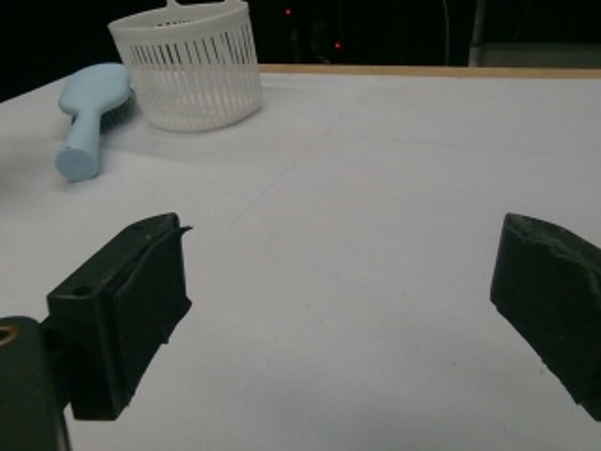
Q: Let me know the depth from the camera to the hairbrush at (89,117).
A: Close to 37.1 centimetres.
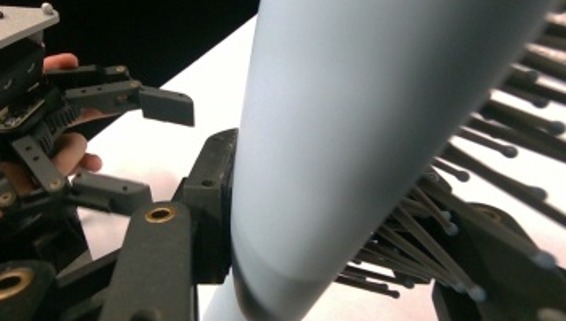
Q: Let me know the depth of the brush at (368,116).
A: Close to 4.6 centimetres.
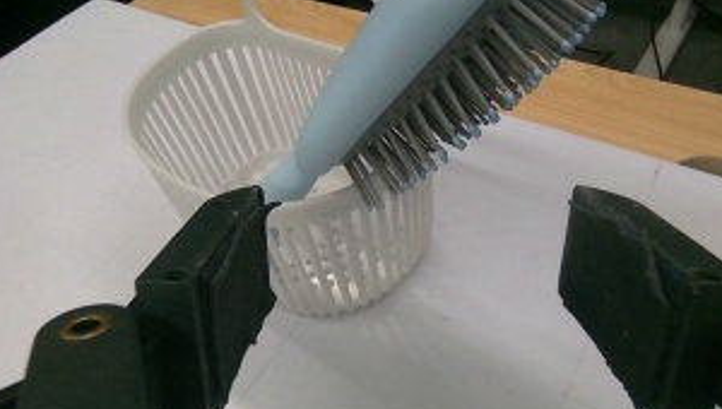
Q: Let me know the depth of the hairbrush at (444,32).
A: Close to 11.1 centimetres.
